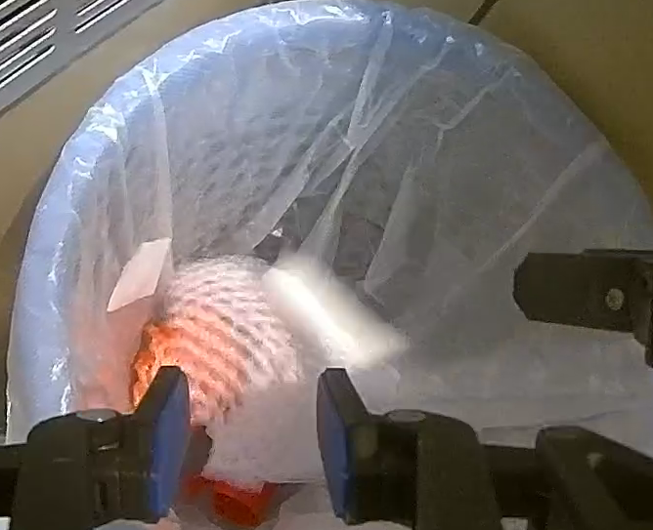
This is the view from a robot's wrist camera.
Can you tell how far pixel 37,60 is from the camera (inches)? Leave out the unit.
6.8
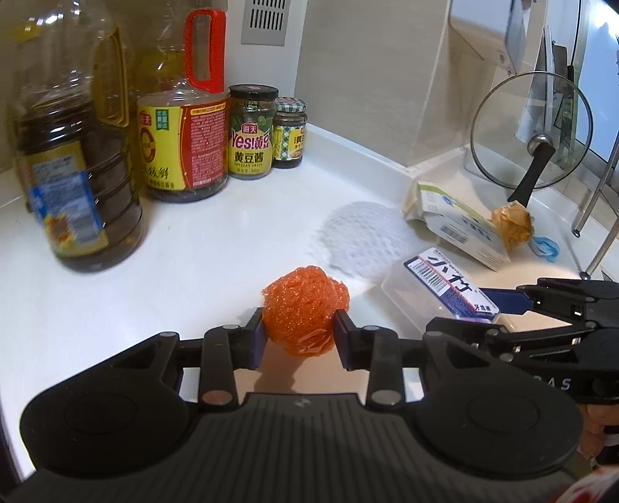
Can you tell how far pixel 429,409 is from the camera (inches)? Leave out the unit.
2.1
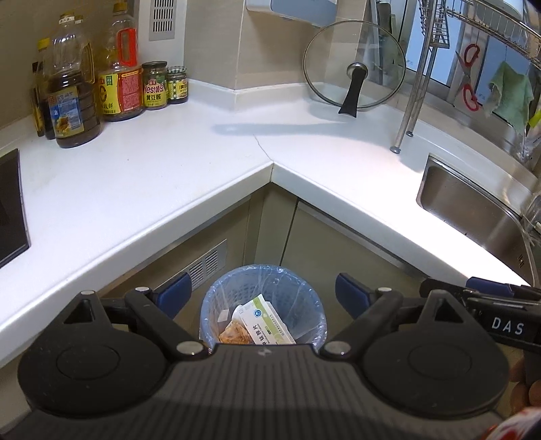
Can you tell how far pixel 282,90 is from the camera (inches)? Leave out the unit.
26.2
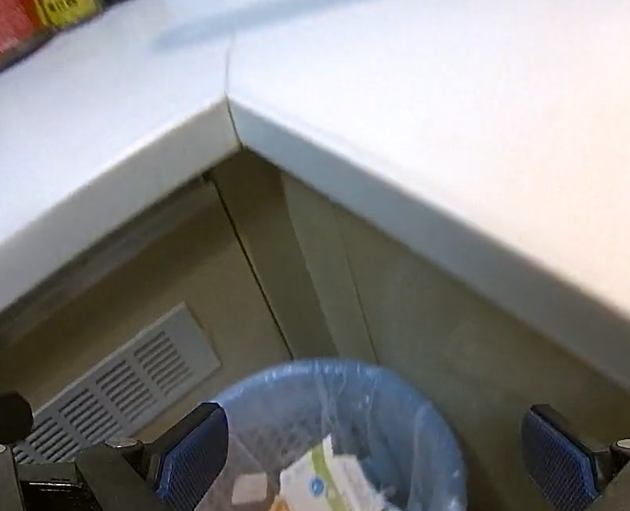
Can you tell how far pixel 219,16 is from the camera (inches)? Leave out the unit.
19.5
